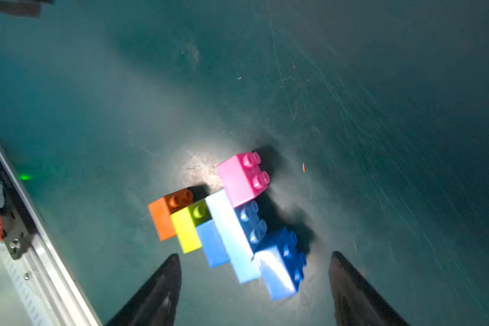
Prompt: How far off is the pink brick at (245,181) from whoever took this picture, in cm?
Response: It's about 13.3 cm away.

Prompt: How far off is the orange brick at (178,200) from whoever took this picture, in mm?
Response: 170 mm.

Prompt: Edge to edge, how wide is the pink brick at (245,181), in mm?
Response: Around 29 mm across.

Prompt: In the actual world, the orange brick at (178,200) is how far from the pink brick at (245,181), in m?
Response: Roughly 0.070 m in a straight line.

